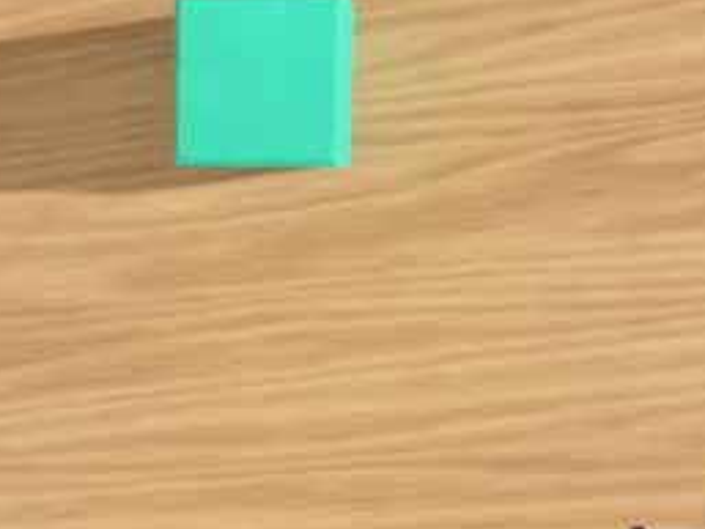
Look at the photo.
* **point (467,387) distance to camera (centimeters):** 26.1
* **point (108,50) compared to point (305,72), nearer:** point (305,72)
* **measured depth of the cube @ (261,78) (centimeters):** 22.4
